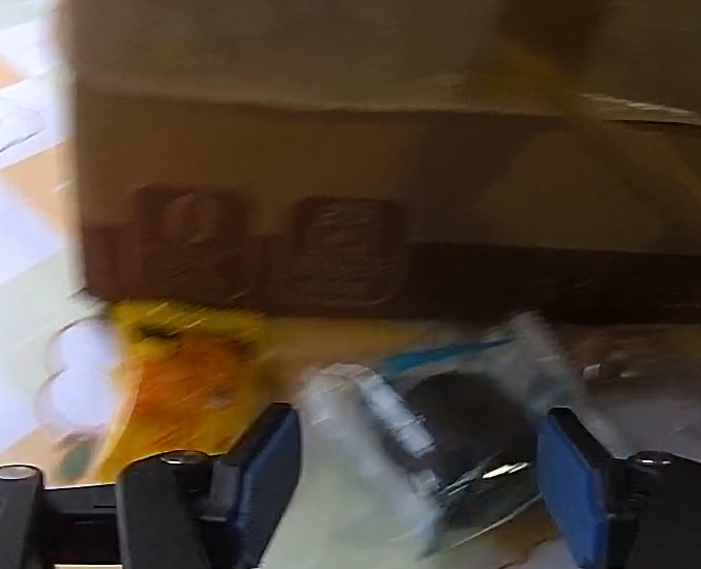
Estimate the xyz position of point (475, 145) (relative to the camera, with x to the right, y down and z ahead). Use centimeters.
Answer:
(3.3, -3.7, 20.2)

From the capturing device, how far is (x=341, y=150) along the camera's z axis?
20.1 centimetres

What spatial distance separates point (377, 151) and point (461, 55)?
35 millimetres

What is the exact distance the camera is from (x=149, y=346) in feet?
0.729

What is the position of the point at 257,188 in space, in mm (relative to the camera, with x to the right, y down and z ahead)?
(-25, -25, 207)

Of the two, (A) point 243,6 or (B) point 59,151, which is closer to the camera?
(A) point 243,6

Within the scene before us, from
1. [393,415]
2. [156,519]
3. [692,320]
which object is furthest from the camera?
[692,320]

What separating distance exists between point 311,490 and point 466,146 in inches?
3.99

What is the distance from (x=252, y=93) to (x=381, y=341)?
0.310ft

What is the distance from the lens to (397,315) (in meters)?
0.248

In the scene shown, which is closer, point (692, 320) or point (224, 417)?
point (224, 417)

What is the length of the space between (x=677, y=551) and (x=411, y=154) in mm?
144

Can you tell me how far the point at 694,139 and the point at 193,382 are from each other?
0.157 meters

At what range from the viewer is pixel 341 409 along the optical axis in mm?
213

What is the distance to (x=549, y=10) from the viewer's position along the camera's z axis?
6.83 inches

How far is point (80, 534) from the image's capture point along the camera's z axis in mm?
97

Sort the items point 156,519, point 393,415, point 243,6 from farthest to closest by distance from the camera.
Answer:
point 393,415, point 243,6, point 156,519

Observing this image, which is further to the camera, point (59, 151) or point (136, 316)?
point (59, 151)

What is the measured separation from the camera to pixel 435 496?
192 millimetres

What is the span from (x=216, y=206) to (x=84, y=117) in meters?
0.044

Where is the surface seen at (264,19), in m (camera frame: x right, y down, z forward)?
(-0.020, -0.060, 0.172)

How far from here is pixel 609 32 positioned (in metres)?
0.179

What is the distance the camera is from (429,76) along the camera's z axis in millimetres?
185
